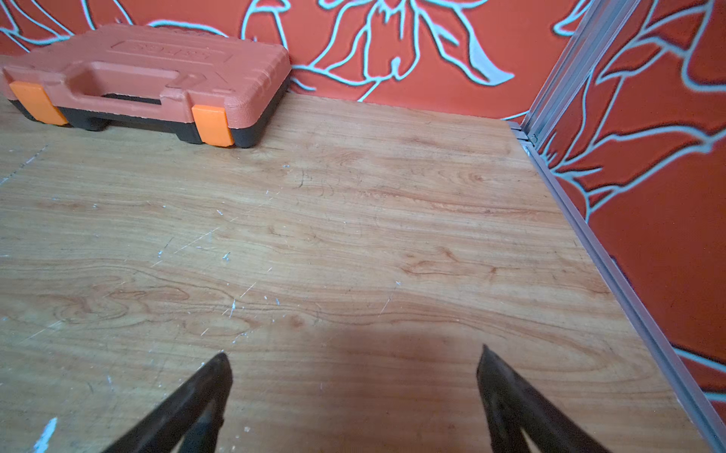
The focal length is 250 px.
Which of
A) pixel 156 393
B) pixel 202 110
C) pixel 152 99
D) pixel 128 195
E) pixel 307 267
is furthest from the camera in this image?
pixel 152 99

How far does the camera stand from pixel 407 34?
1.247ft

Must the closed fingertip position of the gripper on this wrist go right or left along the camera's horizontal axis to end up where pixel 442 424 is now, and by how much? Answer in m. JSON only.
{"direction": "right", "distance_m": 0.051}

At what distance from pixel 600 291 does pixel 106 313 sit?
15.38 inches

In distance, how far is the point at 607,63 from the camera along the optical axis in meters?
0.33

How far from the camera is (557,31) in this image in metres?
0.37

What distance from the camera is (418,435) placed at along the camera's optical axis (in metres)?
0.14

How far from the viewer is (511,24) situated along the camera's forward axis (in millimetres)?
367

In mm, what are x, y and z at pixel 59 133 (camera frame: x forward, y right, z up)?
(284, -331, 91)

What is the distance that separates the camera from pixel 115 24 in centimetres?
36.7

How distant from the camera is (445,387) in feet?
0.53

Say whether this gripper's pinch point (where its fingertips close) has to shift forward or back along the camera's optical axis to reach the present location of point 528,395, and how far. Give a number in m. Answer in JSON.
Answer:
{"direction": "back", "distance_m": 0.024}

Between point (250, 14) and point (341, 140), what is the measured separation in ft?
0.76

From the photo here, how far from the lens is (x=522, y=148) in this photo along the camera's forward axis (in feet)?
1.25

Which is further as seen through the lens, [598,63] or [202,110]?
[598,63]

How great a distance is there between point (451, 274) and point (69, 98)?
41.3 cm

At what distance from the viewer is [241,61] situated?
0.32 metres

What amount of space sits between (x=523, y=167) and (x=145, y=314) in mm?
432

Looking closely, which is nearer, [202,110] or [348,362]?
[348,362]

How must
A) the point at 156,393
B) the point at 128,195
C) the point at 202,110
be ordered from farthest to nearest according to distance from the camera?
the point at 202,110, the point at 128,195, the point at 156,393

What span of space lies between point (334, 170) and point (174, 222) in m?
0.16

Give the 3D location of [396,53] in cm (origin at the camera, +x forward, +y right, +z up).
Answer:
(39.6, 6.5, 24.3)

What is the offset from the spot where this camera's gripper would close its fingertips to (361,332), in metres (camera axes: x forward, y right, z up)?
(0.084, 0.004, -0.023)

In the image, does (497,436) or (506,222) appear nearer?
(497,436)

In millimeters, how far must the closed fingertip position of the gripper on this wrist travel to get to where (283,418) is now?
84

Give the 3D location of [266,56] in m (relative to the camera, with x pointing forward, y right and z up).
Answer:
(0.338, -0.119, 0.205)

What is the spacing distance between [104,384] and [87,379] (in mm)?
11
